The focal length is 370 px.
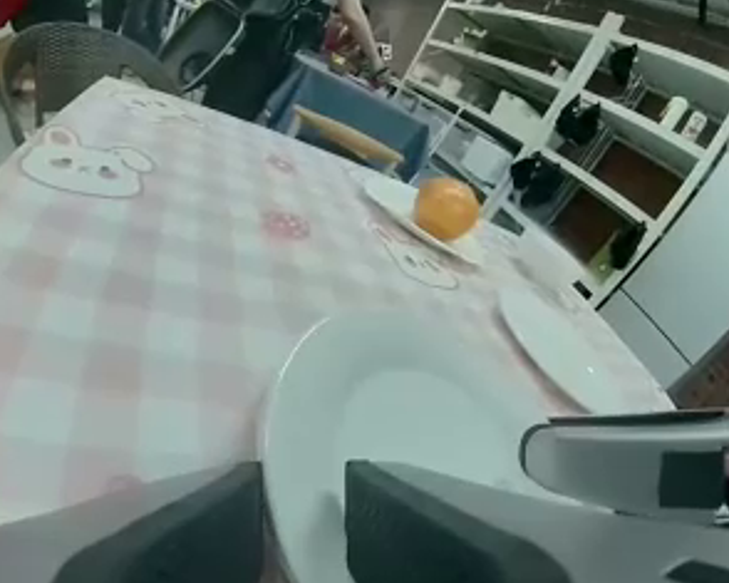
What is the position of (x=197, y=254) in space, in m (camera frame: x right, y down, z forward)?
(-0.085, -0.019, 0.179)

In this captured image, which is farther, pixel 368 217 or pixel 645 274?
pixel 645 274

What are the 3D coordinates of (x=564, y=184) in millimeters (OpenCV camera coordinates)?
(1512, -782, 2681)

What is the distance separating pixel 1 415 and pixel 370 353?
13.0cm

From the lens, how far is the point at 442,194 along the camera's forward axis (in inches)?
14.29

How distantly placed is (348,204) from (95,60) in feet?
3.412

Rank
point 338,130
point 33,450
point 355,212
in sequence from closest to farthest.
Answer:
point 33,450 < point 355,212 < point 338,130

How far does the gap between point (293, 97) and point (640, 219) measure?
68.61 inches

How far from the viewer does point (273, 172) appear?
0.318 metres

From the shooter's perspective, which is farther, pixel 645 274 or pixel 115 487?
pixel 645 274

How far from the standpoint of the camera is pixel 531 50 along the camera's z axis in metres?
2.913

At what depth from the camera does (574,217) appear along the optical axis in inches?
104.25

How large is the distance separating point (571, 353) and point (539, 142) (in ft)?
7.729

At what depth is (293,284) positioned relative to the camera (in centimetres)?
20.5

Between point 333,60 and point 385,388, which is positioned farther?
point 333,60

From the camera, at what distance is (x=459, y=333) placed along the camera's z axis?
26.5 cm

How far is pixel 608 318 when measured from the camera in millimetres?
1827

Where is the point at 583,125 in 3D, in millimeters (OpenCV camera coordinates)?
(1316, -955, 2013)

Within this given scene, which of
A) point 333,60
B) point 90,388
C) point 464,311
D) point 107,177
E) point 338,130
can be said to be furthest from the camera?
point 333,60

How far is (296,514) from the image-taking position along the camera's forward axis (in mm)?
99

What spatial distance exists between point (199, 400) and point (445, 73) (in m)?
3.970

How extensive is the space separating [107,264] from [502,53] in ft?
12.549

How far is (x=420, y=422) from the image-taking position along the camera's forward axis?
5.88 inches
